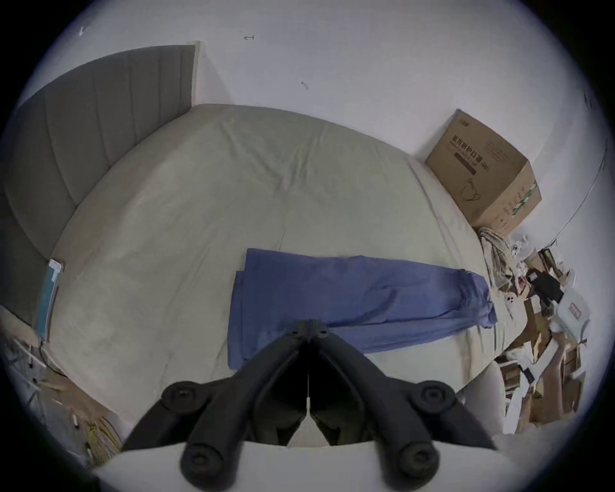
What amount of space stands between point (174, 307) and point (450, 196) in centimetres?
121.0

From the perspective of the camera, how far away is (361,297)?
0.27m

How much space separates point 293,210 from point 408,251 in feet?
0.90

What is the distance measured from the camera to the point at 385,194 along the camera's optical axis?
1.639 ft

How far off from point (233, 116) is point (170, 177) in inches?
19.18

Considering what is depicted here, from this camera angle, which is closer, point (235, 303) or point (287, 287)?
point (235, 303)

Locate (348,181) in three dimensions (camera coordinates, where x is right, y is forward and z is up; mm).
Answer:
(110, 473, 180)

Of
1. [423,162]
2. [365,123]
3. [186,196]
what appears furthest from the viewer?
[423,162]

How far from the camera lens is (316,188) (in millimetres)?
413

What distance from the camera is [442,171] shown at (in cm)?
87.7

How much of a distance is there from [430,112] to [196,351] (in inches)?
55.47

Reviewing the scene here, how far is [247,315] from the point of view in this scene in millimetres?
208

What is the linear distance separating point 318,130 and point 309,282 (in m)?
0.70

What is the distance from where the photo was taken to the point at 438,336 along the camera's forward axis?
10.54 inches

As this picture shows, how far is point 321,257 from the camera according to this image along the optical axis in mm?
300

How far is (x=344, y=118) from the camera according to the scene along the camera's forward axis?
83.3cm

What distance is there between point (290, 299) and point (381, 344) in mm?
156

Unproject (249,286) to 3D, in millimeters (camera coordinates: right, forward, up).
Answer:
(-78, 233, -53)

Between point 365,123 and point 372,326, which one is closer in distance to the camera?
point 372,326

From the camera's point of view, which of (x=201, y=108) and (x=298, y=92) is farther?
(x=298, y=92)

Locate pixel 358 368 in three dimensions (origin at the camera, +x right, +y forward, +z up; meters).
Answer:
(0.020, 0.060, -0.048)

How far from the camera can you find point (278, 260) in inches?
10.61

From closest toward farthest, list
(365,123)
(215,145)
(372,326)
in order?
(372,326), (215,145), (365,123)
